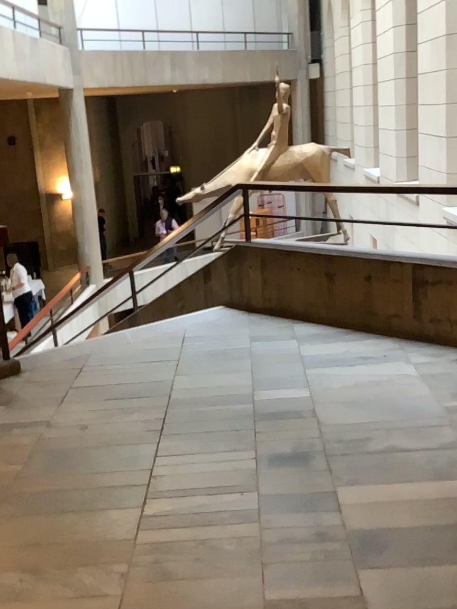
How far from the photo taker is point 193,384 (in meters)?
4.53

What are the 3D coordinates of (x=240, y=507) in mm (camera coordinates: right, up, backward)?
(47, -762, -3158)

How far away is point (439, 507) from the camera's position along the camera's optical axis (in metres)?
3.06

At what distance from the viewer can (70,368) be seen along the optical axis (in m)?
4.95

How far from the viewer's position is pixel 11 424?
13.5ft

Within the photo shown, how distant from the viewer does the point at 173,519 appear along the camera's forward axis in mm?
3097

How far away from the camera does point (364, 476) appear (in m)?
3.35

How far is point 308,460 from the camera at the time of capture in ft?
11.6

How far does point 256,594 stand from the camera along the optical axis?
259 centimetres

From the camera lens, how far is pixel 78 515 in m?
3.16
